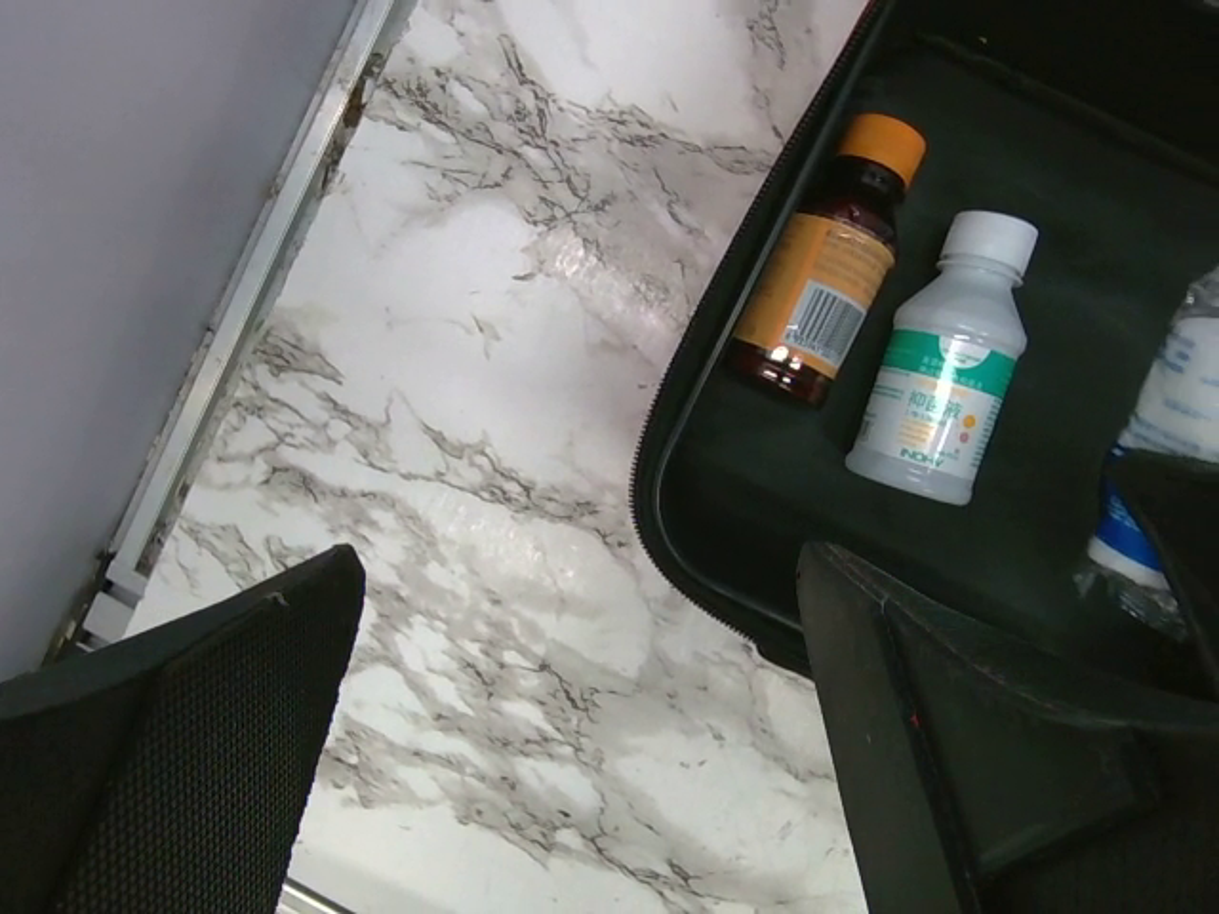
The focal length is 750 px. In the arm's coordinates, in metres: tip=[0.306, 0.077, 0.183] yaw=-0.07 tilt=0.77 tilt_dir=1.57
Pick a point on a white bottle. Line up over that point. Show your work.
White bottle: pixel (959, 341)
Spot straight below the gripper: (620, 467)
Offset right in the image ≈ 0.118 m
Offset up in the image ≈ 0.050 m
Image right, in the arm's axes = (cos(yaw), sin(yaw)) = (cos(-0.07), sin(-0.07)) = (0.998, -0.070)
Image up, in the arm's axes = (-sin(yaw), cos(yaw)) = (0.070, 0.998)
Move = offset right * image right + offset up * image up = 0.118 * (0.998, -0.070) + 0.050 * (0.070, 0.998) = (0.121, 0.042) m
New position = tip + move = (0.306, 0.077) + (0.121, 0.042) = (0.427, 0.119) m
Distance to move = sqrt(0.121^2 + 0.042^2) = 0.128 m
Already lined up (within 0.02 m)? 0.128 >= 0.02, so no
